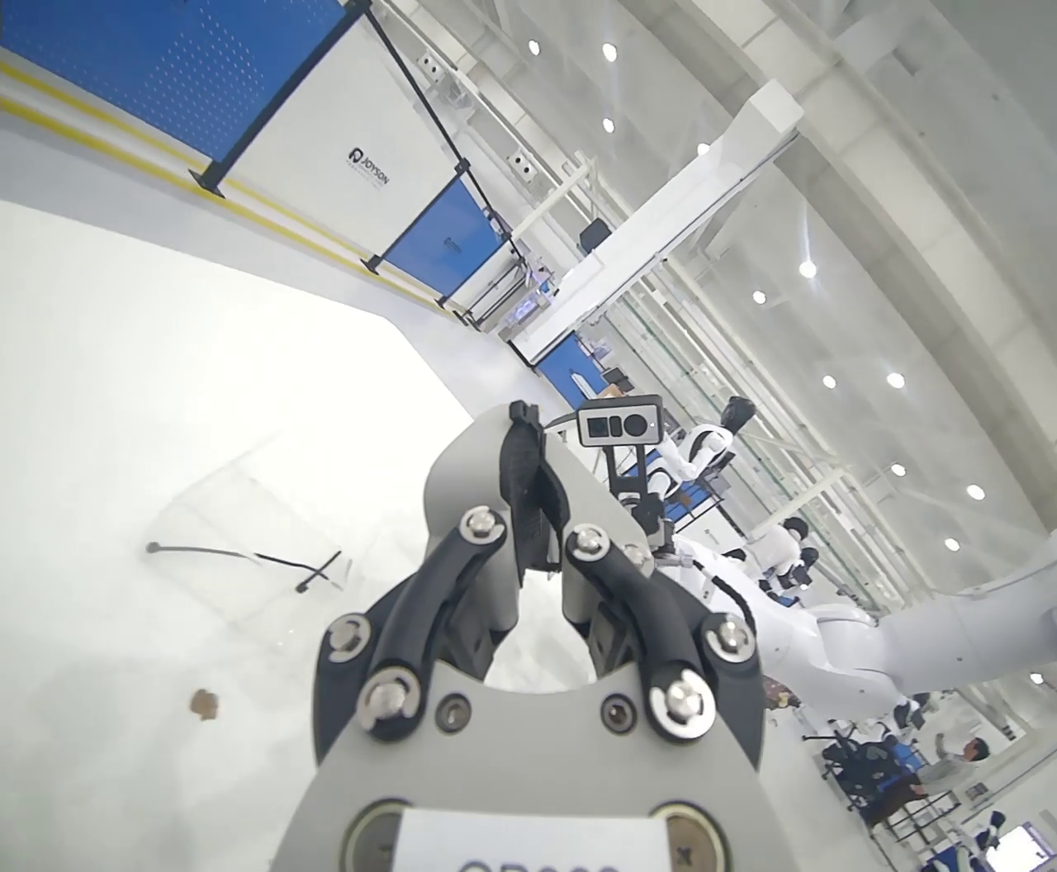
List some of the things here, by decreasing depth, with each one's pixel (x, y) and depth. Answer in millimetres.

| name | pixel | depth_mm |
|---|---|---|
| blue partition panel | [453, 238] | 3610 |
| white partition panel | [348, 151] | 2251 |
| brown piece | [204, 703] | 163 |

